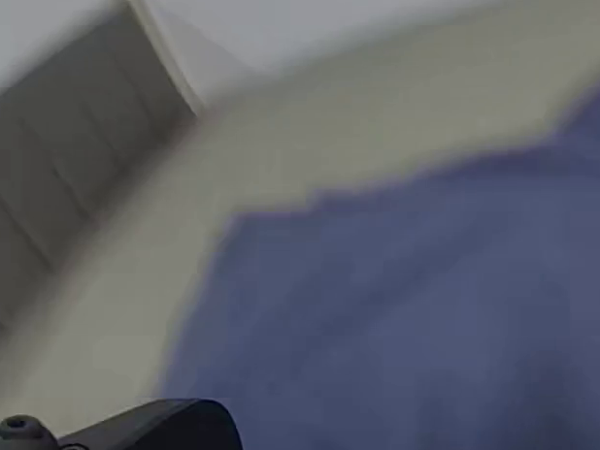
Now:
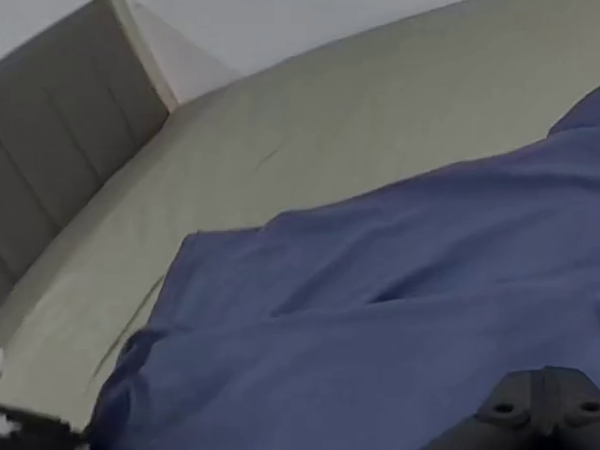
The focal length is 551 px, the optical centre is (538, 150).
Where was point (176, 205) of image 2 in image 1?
[208, 195]
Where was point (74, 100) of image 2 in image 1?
[99, 101]
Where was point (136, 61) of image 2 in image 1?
[155, 61]
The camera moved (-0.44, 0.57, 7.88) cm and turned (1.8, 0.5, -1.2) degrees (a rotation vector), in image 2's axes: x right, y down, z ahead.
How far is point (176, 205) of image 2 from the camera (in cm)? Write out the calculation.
Match in image 1: (208, 195)
Lens distortion: too large to triangulate
Depth ≈ 69.9 cm
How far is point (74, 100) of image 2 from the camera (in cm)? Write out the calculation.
Match in image 1: (99, 101)
Lens distortion: too large to triangulate
Depth ≈ 91.9 cm
